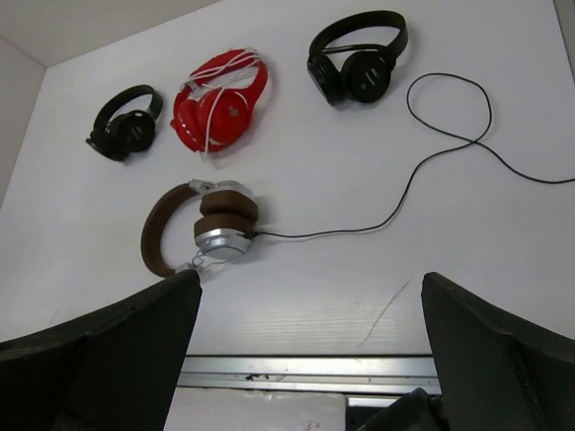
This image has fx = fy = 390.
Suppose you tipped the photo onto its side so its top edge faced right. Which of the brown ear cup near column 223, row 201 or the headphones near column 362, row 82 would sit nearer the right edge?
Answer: the headphones
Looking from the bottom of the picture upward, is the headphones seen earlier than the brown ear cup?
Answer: no
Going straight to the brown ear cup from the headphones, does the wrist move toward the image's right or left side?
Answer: left
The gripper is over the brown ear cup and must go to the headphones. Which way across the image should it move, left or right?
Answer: right
